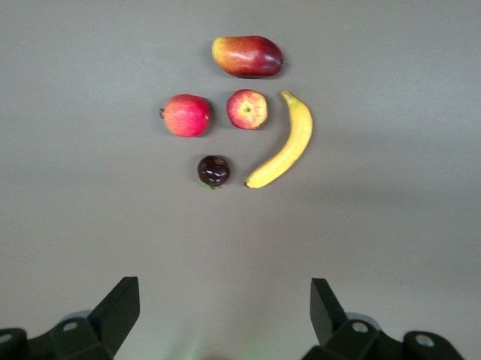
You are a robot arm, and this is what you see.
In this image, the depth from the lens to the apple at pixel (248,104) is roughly 0.485 m.
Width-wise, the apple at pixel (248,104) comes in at 0.067 m.
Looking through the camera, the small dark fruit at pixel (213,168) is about 0.528 m away.
